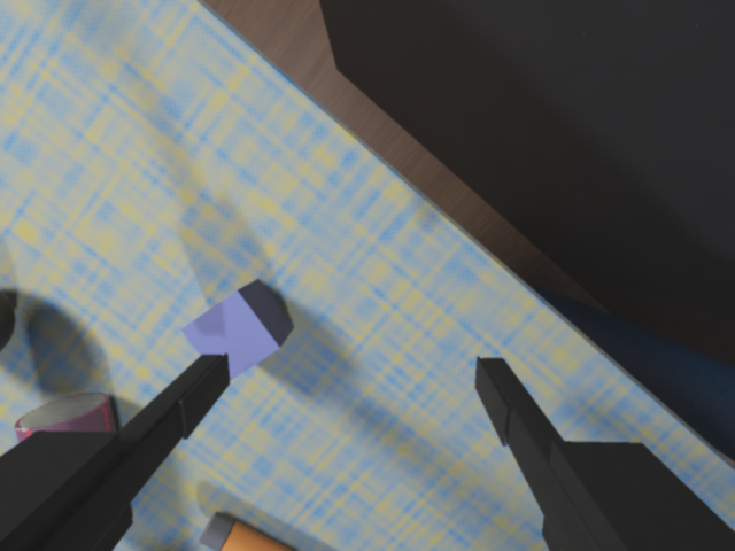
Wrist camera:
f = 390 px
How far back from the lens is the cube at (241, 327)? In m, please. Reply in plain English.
Depth: 0.15 meters.
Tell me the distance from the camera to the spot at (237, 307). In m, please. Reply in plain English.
Somewhere near 0.15 meters.
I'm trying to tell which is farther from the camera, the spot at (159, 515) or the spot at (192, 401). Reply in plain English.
Farther: the spot at (159, 515)
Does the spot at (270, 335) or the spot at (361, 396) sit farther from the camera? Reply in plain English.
The spot at (361, 396) sits farther back.
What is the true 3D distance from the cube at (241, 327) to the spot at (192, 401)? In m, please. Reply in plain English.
It comes to 0.04 meters.
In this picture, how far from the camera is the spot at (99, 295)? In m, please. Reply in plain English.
Roughly 0.18 meters.
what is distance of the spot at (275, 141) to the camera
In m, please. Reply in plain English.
The camera is 0.17 meters from the spot at (275, 141).
